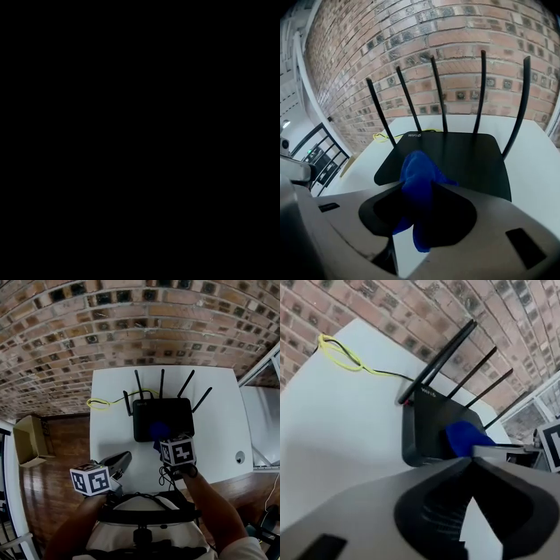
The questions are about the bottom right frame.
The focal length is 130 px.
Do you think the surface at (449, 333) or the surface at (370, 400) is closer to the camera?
the surface at (370, 400)

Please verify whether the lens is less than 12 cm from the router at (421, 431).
no

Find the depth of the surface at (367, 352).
32.3 cm

